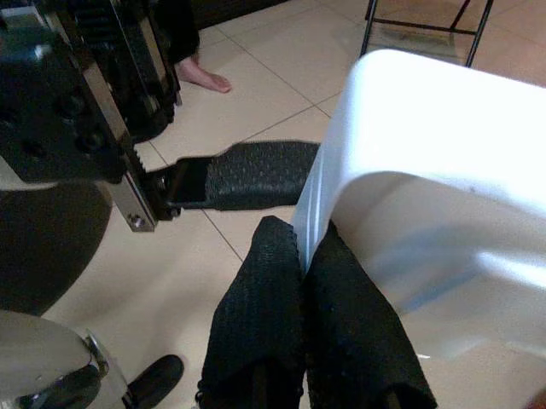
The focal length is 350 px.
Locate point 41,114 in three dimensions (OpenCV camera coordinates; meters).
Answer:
(-0.061, -0.023, 0.089)

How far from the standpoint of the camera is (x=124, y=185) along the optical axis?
0.114m

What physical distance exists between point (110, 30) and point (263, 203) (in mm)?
76

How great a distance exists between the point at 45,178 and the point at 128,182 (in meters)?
0.024

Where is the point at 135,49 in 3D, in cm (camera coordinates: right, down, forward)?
(-5.0, -5.4, 12.0)

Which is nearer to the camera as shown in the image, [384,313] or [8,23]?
[384,313]

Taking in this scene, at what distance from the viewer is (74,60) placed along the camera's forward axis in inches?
3.38

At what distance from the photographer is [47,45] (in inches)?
3.18

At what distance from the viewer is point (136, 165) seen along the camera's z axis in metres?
0.115

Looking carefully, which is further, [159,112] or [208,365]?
[159,112]

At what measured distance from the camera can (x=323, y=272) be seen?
6.8 cm

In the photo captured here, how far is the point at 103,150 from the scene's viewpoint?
10.0cm

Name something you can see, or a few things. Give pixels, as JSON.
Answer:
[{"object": "thin white wall", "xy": [426, 170]}]

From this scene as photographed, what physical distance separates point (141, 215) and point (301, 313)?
88mm

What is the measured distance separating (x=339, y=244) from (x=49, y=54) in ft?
0.268

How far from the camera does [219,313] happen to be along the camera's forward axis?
0.062 meters

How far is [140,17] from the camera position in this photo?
115 millimetres

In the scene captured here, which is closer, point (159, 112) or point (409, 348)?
point (409, 348)
